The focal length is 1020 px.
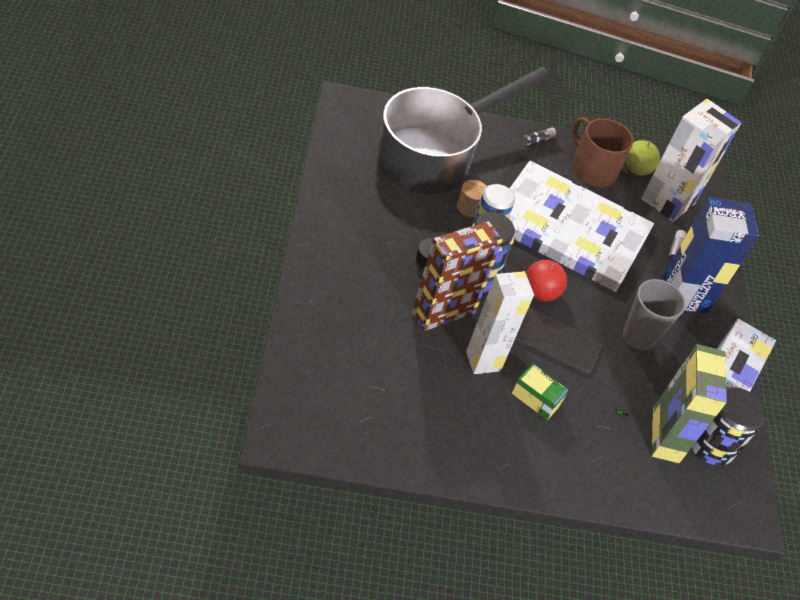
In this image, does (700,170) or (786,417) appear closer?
(700,170)

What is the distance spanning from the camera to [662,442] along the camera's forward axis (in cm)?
148.5

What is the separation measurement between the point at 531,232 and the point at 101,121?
1.502 meters

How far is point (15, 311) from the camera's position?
2.347m

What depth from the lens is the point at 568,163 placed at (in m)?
1.882

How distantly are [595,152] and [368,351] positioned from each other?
1.888 feet

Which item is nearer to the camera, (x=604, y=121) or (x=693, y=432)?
(x=693, y=432)

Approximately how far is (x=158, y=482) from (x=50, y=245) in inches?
27.55

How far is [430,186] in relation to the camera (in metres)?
1.758

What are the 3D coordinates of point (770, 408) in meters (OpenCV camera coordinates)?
(0.919, 0.269, 2.538)

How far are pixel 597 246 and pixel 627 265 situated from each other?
0.196ft

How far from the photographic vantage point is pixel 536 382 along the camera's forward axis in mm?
1513

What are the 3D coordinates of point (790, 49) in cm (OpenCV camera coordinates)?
(133.9, -85.9, 350.9)

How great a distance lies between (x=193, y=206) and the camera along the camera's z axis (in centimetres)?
262.9

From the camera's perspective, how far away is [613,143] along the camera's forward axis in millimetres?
1873

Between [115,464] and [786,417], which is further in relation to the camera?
[786,417]

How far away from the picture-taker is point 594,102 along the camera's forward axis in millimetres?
3158
